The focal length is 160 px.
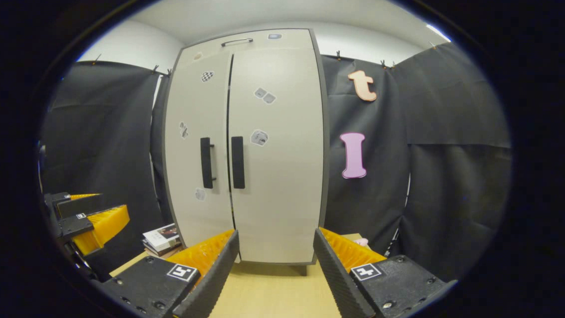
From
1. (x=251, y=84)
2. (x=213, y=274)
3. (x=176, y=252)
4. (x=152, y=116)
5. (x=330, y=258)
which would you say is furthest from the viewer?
(x=152, y=116)

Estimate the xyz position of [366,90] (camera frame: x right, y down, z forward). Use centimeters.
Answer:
(58.2, -54.1, 89.0)

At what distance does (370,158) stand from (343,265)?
1.014m

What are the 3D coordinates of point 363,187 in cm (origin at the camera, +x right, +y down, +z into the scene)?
(53.7, 20.0, 94.2)

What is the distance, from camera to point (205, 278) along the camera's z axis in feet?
0.178

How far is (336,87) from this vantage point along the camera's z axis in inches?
36.86

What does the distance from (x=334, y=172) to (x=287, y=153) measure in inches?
25.61

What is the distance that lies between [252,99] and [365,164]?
0.847 metres

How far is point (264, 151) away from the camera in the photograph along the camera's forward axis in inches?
15.78

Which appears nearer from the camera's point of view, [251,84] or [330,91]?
[251,84]

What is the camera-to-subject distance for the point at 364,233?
95.1cm

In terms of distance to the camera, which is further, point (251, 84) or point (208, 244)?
point (251, 84)

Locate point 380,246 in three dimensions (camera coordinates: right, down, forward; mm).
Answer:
(834, 792, 944)

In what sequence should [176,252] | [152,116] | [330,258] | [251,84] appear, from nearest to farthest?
[330,258], [251,84], [176,252], [152,116]

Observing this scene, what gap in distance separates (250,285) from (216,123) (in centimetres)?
64.5

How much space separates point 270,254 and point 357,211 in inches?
29.89

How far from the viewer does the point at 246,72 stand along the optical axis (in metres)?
0.382

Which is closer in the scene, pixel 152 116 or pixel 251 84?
pixel 251 84

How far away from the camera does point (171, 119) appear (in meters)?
0.412

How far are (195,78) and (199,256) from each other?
53.5 cm

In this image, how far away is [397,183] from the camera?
893 millimetres

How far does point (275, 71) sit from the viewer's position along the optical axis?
0.383m

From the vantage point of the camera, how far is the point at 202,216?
1.405 feet
